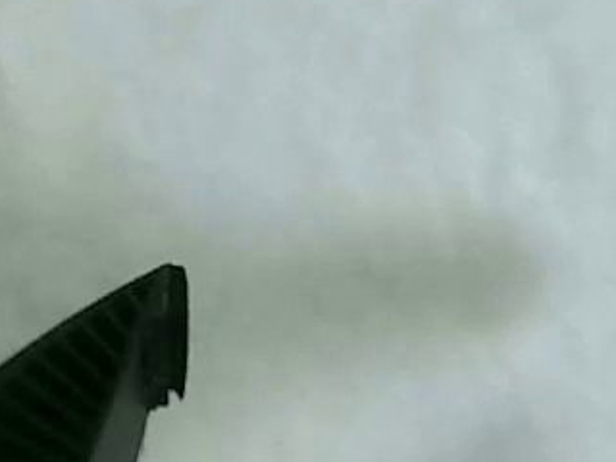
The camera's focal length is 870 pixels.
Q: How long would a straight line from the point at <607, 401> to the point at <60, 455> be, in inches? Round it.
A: 4 inches
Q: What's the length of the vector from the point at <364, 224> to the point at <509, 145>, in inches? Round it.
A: 1 inch
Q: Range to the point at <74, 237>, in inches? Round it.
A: 6 inches
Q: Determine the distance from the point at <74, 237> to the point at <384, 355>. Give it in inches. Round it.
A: 2 inches
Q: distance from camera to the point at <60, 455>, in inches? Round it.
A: 4 inches
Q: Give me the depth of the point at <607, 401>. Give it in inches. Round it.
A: 6 inches
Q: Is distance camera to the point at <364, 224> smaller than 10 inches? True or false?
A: True
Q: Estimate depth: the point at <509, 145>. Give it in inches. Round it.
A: 6 inches
